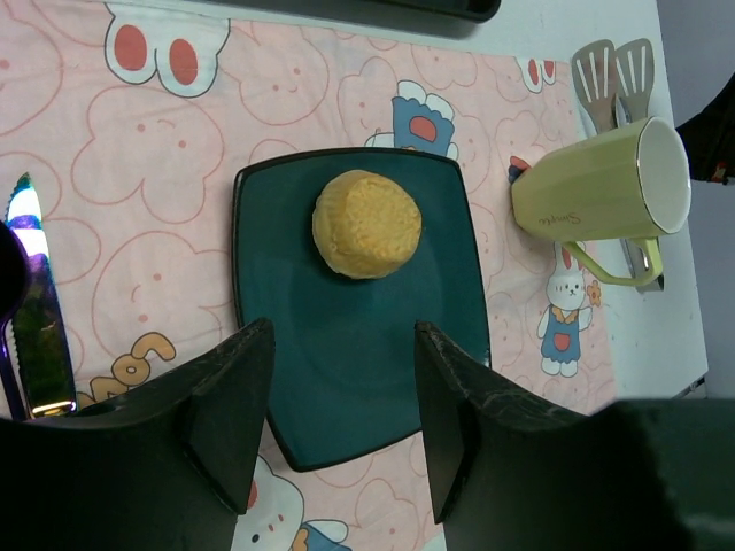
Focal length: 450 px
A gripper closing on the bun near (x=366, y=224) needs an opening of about 6.5 centimeters.
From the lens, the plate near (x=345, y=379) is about 27.2 centimeters away.
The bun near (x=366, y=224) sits 24.7 centimeters from the camera.
